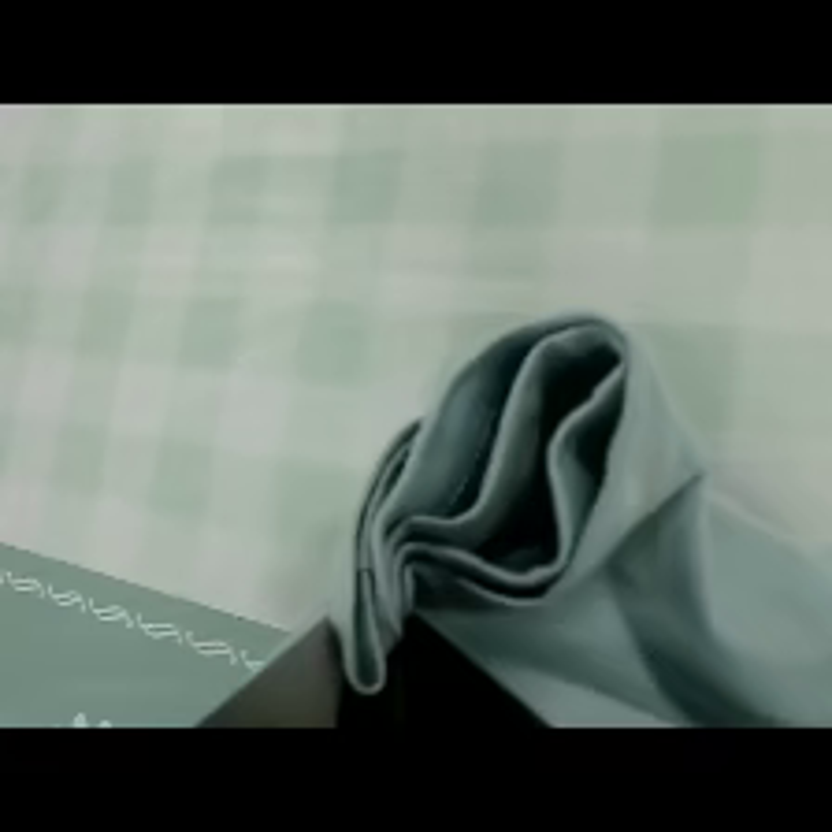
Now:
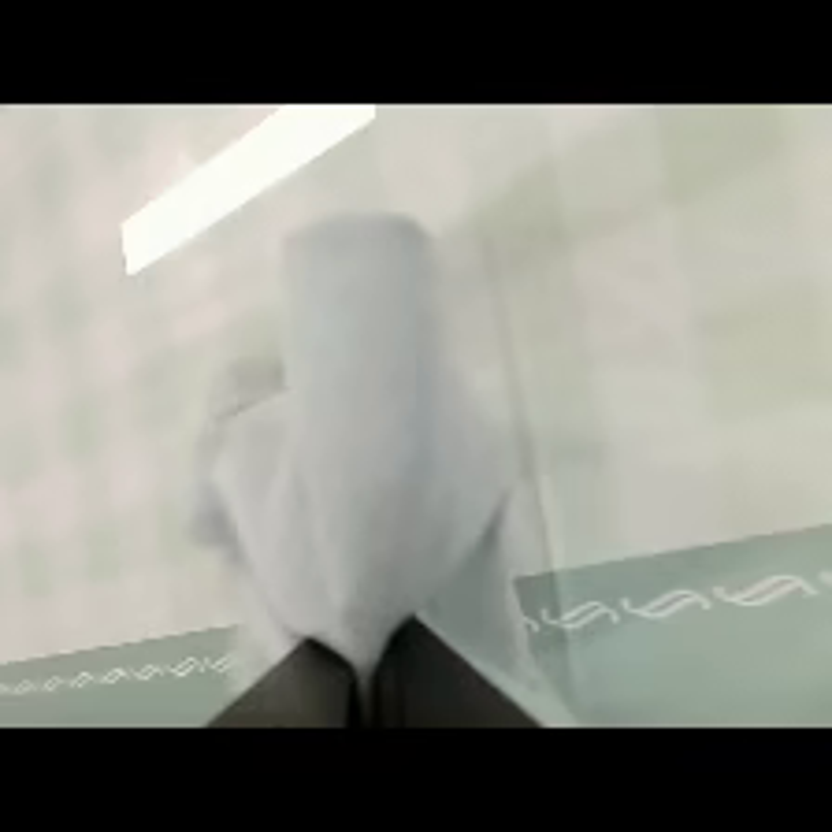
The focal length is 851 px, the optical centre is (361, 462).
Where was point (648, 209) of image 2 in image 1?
out of view
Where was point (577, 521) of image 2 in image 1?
out of view
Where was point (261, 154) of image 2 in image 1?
out of view
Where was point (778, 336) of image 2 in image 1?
out of view
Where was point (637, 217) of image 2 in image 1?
out of view
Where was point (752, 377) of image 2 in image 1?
out of view
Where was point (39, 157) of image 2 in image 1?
out of view
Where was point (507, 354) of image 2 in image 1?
out of view
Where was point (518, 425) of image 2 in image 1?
out of view
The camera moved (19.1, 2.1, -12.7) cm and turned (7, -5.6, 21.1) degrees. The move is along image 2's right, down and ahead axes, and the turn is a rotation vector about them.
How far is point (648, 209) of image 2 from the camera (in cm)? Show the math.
Match in image 1: out of view, so can't triangulate
Depth by eye ≈ 29.3 cm
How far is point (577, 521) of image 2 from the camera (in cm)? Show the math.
Match in image 1: out of view, so can't triangulate
Depth by eye ≈ 31.9 cm
